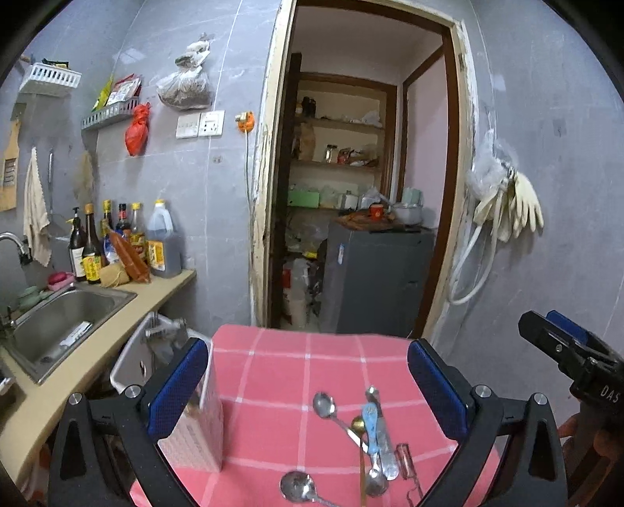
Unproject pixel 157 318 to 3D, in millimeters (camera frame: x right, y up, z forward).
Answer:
(-176, -71, 226)

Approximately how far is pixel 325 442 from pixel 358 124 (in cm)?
211.2

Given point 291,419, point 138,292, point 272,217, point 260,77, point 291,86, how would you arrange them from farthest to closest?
point 291,86
point 272,217
point 260,77
point 138,292
point 291,419

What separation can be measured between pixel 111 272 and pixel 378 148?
208.0 cm

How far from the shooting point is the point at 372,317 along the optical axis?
1.256m

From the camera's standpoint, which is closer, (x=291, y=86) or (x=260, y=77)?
(x=260, y=77)

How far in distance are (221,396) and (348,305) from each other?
97.0cm

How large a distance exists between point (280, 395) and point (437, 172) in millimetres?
1355

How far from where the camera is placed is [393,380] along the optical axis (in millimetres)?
355

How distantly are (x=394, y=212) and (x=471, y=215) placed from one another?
0.569 meters

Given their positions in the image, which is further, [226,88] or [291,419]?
[226,88]

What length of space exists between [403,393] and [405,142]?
181.9 cm

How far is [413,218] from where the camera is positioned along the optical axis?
1.265 metres

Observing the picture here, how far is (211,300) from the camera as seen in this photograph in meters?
0.814

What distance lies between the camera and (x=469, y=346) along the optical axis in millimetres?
759

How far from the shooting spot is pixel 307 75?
1637 millimetres

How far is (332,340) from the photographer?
470 millimetres

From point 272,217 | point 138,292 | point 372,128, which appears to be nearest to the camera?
point 138,292

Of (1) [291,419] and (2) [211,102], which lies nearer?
(1) [291,419]

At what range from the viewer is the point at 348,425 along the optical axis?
278 millimetres

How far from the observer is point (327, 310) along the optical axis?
59.34 inches

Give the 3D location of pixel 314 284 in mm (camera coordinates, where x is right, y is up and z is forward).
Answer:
(21, -237, 1818)

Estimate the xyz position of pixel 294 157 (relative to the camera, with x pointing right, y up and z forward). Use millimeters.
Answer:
(-142, 797, 1881)
